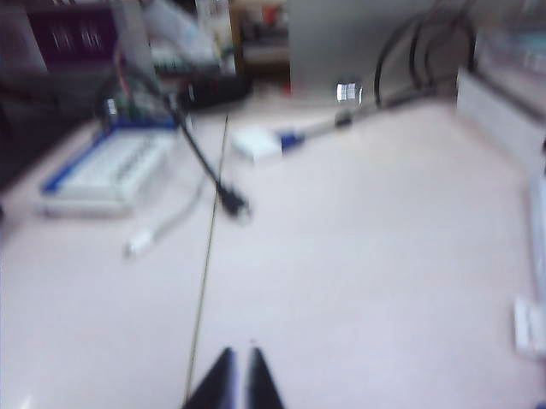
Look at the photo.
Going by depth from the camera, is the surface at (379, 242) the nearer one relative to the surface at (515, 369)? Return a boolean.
false
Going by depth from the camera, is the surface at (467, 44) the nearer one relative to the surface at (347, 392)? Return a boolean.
false
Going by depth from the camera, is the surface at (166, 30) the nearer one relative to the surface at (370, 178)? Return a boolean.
false
